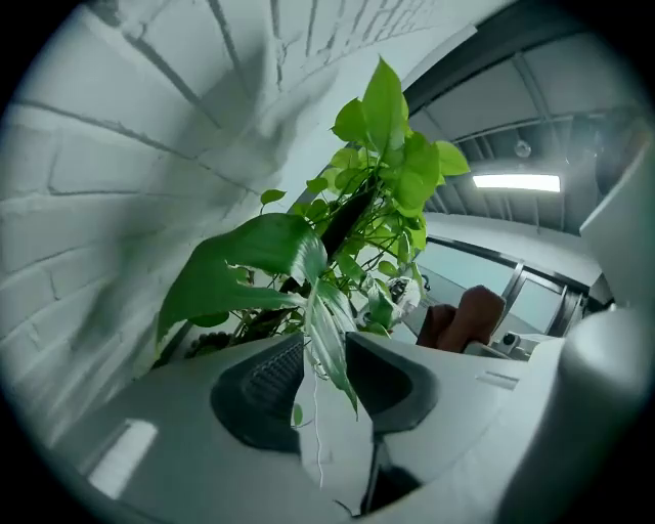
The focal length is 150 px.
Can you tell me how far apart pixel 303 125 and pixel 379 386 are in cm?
58.1

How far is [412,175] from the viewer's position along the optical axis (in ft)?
0.776

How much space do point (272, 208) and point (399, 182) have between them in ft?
2.629

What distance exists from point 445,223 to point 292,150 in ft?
12.082

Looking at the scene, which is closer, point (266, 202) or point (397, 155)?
point (397, 155)

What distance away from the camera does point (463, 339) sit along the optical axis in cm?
10.2

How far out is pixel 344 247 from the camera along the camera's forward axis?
494 millimetres

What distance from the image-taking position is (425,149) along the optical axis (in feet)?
0.591

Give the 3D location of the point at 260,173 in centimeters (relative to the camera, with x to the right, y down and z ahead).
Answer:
(-20.5, -26.6, 41.8)

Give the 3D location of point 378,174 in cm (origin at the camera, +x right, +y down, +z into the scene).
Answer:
(11.4, -19.1, 31.0)

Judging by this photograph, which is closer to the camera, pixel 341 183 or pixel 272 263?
pixel 272 263

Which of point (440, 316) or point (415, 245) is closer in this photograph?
point (440, 316)

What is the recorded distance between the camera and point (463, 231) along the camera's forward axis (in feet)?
7.920

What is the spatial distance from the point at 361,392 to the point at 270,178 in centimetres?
64.5

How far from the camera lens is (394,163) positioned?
10.18 inches

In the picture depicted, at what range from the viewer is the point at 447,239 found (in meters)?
2.581

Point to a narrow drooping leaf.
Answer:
[328, 337]

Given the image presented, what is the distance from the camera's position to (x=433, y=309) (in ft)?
0.453
